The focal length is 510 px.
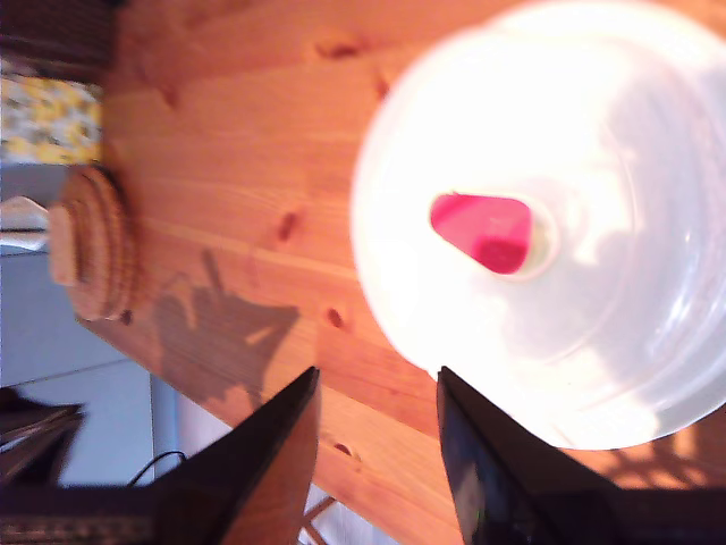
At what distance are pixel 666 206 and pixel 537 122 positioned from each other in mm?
69

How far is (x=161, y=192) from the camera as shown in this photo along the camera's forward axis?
555 millimetres

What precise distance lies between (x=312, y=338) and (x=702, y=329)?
26.2 cm

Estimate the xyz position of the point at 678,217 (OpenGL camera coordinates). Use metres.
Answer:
(0.124, 0.022, -0.208)

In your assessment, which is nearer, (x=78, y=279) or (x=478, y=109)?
(x=478, y=109)

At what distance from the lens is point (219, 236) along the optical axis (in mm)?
480

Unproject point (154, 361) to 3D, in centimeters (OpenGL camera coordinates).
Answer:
(-25.4, -10.6, -61.4)

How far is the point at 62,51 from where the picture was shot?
57.3 cm

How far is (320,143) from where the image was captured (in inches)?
14.46

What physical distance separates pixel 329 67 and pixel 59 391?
1.75m

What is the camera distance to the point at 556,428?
24.2 cm

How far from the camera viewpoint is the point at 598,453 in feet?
0.81

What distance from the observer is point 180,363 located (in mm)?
566

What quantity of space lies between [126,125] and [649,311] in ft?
1.92

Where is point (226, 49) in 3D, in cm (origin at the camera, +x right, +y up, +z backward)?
(-12.1, 18.9, -43.9)

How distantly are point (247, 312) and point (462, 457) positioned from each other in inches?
14.72

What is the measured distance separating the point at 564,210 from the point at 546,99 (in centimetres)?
5.2

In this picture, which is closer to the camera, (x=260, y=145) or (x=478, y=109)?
(x=478, y=109)

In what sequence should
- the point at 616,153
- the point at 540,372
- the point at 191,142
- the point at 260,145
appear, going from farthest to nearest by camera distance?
the point at 191,142, the point at 260,145, the point at 540,372, the point at 616,153

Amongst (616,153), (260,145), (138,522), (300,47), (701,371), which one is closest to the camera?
(138,522)

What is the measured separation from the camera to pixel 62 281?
653 millimetres

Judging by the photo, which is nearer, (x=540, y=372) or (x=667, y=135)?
(x=667, y=135)

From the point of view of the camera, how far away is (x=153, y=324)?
0.60m
